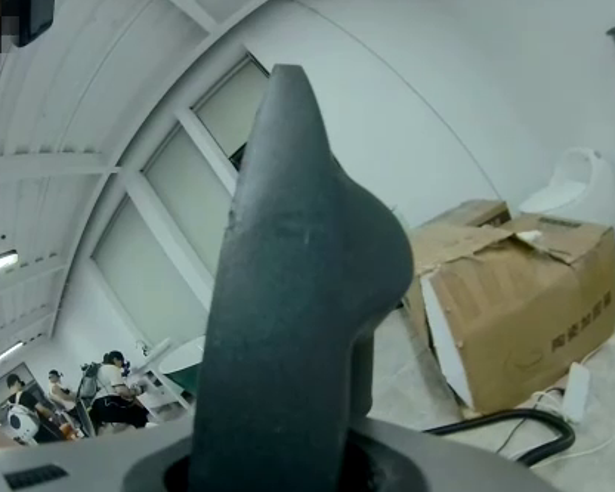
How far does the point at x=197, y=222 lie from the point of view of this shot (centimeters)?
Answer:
210.9 cm
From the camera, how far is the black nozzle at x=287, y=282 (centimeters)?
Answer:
5.7 cm
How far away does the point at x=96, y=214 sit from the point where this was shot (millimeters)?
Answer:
2180 mm
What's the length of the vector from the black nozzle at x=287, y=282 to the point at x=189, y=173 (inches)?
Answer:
94.2 in
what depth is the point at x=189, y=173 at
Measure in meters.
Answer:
2.028 m
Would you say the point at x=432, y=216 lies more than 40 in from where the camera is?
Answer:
Yes
